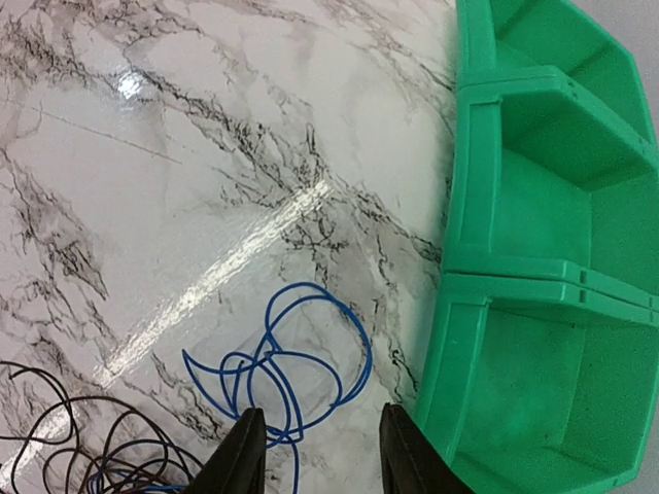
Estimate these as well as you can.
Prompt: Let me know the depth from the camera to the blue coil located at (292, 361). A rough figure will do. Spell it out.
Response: Nineteen centimetres.

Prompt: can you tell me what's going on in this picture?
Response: a gripper is over a white marbled surface with a loose blue cord between its fingers, a dark tangle of cord at the lower left and green bins along the right.

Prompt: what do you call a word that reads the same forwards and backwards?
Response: it's called a palindrome.

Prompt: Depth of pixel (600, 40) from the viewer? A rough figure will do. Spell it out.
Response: Twenty-one centimetres.

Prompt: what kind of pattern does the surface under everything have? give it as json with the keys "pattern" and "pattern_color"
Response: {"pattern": "marble-like veins", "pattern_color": "dark grey"}

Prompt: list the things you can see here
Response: there's a blue cord, a tangle of dark cord, some green plastic bins, two black gripper fingers and a marbled surface.

